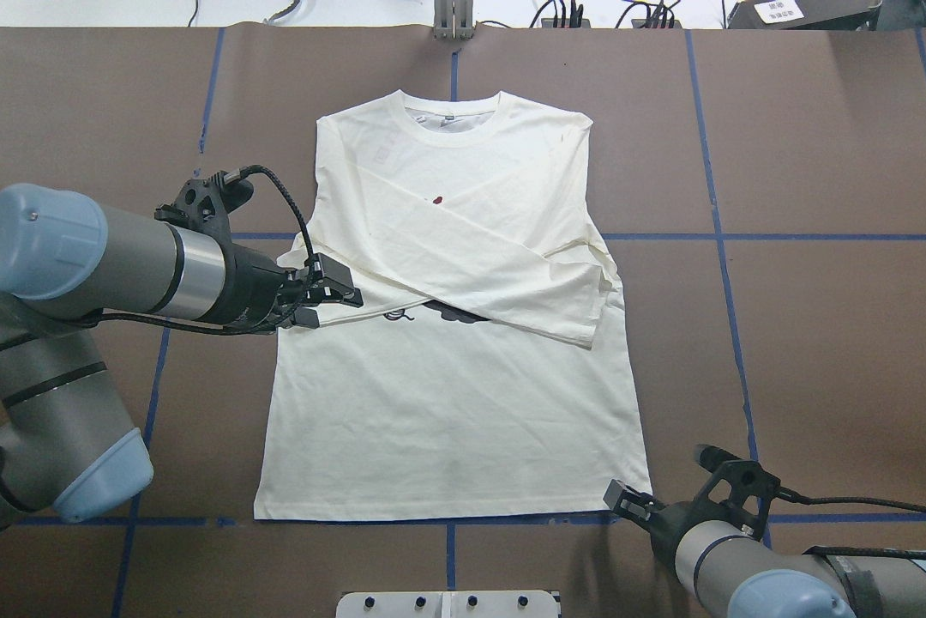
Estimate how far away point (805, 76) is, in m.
1.02
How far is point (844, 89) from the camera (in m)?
1.00
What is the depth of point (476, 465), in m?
0.78
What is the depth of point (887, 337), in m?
0.85
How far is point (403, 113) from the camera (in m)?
0.97
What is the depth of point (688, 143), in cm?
97.1
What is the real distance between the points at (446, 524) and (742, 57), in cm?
90.2
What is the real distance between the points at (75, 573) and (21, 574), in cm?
6.4
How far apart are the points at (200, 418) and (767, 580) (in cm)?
68.0
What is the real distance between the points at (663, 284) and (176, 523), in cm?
73.0
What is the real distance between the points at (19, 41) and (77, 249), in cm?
91.1
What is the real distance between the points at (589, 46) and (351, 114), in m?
0.42
